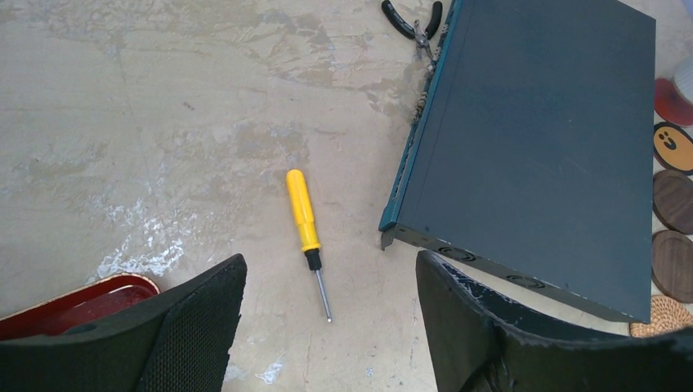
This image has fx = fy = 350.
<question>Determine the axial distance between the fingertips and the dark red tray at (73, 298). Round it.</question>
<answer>4cm or so.</answer>
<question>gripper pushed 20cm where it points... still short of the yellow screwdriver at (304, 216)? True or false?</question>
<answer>False.</answer>
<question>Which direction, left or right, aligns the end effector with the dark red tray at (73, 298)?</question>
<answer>Left.</answer>
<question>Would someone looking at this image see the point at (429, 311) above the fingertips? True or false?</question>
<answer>False.</answer>
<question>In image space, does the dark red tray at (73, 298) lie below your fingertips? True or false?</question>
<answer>True.</answer>
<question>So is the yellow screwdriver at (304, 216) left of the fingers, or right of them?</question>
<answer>Left, that's it.</answer>
